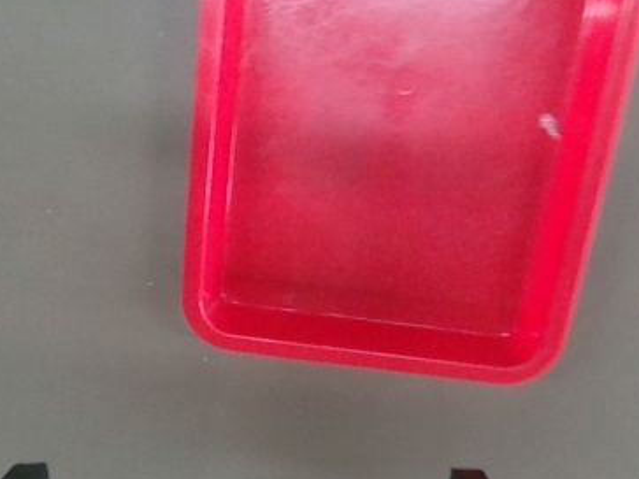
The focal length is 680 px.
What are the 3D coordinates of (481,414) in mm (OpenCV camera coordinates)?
(124, 134, 521)

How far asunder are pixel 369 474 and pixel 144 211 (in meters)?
0.270

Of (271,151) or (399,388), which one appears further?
(399,388)

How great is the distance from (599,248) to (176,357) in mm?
317

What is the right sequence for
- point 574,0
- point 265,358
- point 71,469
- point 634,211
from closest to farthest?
point 574,0
point 634,211
point 265,358
point 71,469

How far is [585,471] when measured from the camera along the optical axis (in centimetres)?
53.4

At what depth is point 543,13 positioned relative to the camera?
43.1 cm

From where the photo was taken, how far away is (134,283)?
1.630ft

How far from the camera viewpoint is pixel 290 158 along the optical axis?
0.465 meters

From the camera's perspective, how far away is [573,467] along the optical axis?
53.3cm

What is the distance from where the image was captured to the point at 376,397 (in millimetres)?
519

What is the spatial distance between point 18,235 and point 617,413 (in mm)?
465

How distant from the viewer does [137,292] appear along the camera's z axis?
1.636ft

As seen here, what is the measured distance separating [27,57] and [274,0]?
172mm

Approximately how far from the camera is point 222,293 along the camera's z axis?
1.617 feet

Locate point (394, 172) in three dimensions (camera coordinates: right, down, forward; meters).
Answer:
(0.051, -0.045, 0.465)

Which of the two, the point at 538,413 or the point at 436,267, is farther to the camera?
the point at 538,413

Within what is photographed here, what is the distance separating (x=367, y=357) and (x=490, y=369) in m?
0.085

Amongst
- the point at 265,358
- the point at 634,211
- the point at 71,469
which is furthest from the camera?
the point at 71,469

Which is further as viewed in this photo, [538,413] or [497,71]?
[538,413]

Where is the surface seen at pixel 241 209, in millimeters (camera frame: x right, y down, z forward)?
(-55, -21, 477)

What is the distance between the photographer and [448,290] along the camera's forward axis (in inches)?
19.28

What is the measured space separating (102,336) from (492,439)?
12.16 inches
